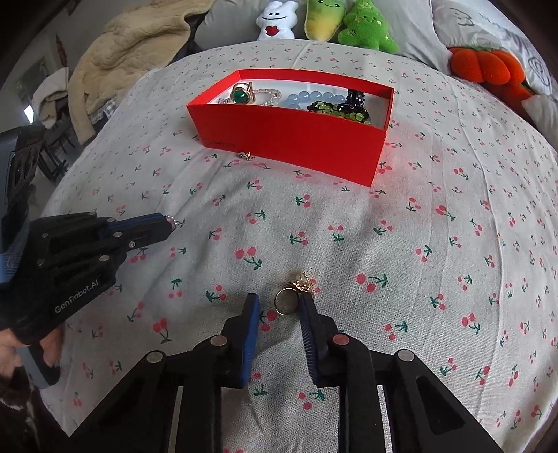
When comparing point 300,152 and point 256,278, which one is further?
point 300,152

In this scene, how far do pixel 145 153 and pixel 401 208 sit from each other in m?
0.275

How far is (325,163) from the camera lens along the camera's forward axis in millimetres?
158

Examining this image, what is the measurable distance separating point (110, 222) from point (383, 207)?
194 millimetres

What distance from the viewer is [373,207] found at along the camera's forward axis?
0.142 metres

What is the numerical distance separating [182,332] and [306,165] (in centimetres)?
15.5

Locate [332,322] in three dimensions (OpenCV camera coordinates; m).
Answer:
(0.023, 0.035, 0.091)

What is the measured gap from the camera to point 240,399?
8.6 centimetres

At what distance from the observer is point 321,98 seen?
6.29 inches

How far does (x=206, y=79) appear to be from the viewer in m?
0.319

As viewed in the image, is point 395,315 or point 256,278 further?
point 256,278

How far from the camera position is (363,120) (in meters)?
0.128

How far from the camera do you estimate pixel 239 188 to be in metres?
0.163

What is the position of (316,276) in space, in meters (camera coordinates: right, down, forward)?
(0.021, 0.018, 0.123)

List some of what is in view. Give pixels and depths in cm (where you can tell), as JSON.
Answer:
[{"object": "silver beads", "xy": [169, 217], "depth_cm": 15.8}, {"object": "gold ring", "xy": [286, 300]}]

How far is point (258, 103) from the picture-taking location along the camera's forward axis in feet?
0.567

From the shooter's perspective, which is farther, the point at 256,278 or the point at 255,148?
the point at 255,148

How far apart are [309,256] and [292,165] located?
88 mm
